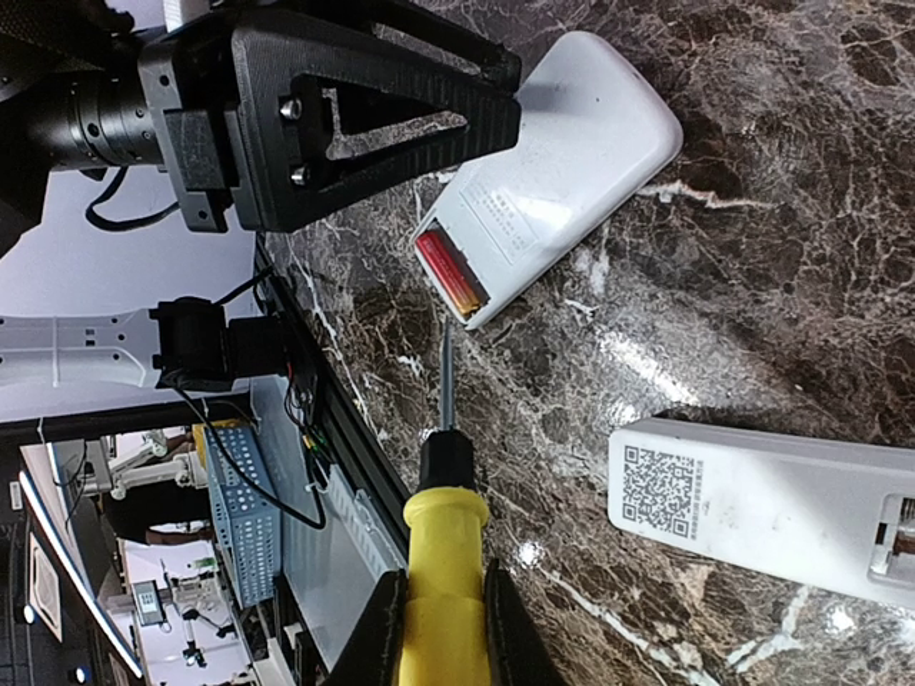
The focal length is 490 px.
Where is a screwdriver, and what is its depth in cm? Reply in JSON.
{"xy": [446, 515], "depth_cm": 9.7}
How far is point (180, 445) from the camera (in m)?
1.235
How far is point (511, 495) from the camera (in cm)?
22.7
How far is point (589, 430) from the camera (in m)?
0.183
